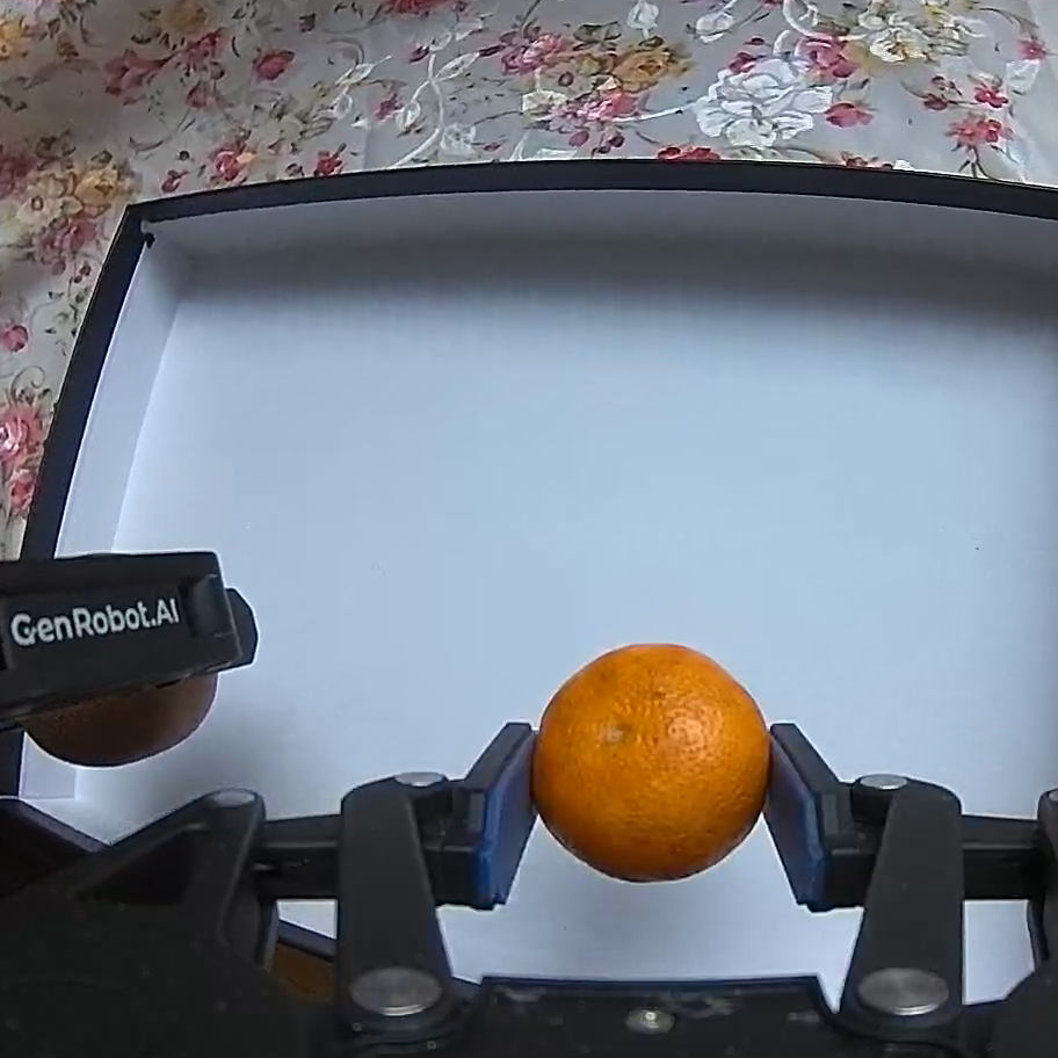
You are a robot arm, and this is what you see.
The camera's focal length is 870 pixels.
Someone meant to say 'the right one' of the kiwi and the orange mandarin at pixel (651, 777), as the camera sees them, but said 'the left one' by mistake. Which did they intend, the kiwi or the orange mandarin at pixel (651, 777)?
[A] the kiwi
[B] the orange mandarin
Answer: [B]
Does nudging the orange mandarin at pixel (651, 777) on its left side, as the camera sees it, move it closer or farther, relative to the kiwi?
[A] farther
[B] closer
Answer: [A]
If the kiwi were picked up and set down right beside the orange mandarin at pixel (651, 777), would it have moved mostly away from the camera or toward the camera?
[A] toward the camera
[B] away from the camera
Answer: [A]
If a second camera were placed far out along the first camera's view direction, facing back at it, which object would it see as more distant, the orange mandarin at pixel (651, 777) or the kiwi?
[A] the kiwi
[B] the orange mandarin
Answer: [B]
